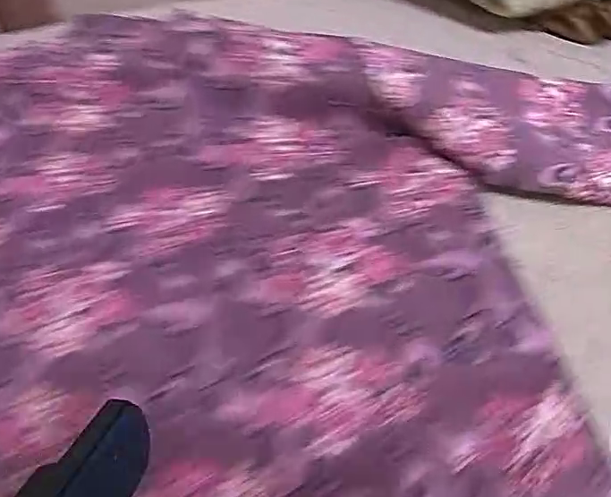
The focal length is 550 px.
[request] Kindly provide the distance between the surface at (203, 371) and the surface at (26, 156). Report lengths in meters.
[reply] roughly 0.201 meters
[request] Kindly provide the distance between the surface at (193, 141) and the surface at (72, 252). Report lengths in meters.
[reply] roughly 0.106 meters
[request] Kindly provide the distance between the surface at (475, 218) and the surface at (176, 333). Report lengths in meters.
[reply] roughly 0.175 meters
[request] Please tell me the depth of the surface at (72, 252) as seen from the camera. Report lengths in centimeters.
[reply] Somewhere near 29.2 centimeters.
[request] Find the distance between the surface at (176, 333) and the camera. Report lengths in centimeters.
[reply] Looks like 26.4 centimeters.
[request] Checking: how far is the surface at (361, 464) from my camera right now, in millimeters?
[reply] 223 millimeters, roughly.
